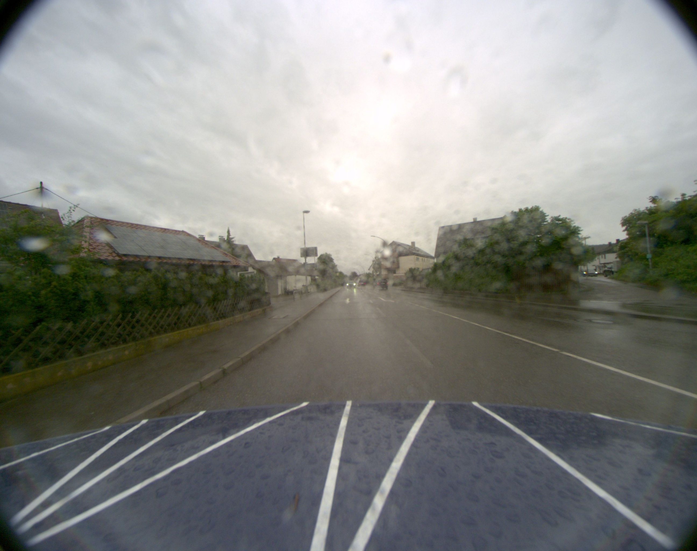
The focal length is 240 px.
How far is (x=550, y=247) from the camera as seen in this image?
14040 mm

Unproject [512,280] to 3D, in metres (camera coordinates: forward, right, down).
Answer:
(16.06, 10.65, 0.14)

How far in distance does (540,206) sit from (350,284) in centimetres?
3586

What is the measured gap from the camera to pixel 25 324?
3695 millimetres

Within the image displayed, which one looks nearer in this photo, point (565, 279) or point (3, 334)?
point (3, 334)

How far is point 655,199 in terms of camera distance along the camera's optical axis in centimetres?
2019

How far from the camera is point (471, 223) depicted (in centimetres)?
3440

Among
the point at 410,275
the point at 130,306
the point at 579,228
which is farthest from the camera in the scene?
the point at 410,275

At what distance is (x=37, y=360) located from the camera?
3544mm

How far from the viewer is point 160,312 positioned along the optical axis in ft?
19.5

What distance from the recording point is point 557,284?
1471 centimetres

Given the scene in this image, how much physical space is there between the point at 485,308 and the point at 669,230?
42.3ft

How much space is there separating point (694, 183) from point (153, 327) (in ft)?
78.5

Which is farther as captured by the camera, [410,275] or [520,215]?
[410,275]

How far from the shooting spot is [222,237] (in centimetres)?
4464

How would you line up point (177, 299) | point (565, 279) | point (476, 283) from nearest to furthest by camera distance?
point (177, 299) < point (565, 279) < point (476, 283)

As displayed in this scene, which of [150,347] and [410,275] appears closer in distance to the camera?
[150,347]

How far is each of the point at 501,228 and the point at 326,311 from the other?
482 inches

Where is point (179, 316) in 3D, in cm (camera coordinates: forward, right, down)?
(645, -450, 101)

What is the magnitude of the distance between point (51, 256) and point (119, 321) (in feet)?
10.2

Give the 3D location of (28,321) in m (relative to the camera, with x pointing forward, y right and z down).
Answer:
(3.70, -4.86, 0.66)

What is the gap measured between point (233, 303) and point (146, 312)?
3.22m

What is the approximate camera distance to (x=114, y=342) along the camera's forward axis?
14.8 feet
